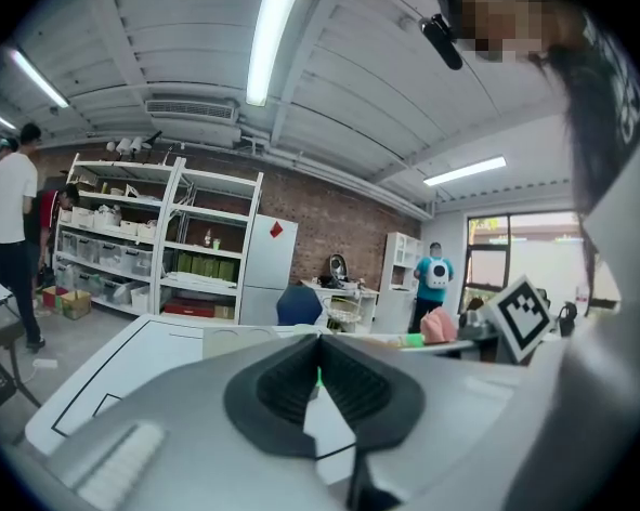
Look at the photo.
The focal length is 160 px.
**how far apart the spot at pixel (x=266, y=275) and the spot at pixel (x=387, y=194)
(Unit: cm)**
249 centimetres

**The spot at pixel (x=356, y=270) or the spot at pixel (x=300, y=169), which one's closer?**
the spot at pixel (x=300, y=169)

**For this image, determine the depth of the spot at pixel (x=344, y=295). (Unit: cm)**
227 centimetres

